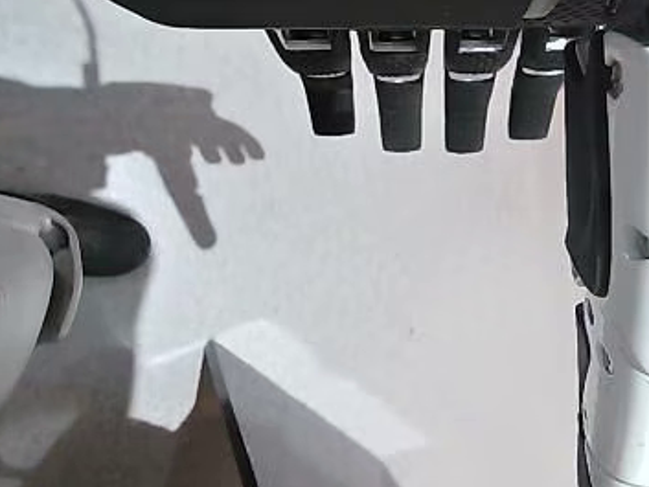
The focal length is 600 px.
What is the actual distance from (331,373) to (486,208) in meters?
0.30

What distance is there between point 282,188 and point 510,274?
0.36 m

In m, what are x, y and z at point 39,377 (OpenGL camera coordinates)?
(-0.233, -0.110, -0.567)

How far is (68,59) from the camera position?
22.01 inches

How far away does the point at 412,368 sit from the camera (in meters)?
0.75

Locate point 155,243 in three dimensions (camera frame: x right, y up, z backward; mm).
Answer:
(-155, 2, -604)

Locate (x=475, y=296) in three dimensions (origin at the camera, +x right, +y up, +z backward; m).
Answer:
(0.202, -0.073, -0.788)

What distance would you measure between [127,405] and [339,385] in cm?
21.8

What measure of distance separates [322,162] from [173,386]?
0.880ft

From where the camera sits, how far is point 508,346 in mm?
816

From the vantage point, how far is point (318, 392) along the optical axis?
2.271ft

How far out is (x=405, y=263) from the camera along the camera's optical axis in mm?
734

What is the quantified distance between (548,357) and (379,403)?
0.29 meters

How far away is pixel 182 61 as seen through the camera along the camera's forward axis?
598 mm

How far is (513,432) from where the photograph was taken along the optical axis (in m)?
0.83

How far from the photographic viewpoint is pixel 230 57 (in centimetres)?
61.6

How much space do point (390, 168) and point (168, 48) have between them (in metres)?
0.27

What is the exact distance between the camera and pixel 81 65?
0.56 m
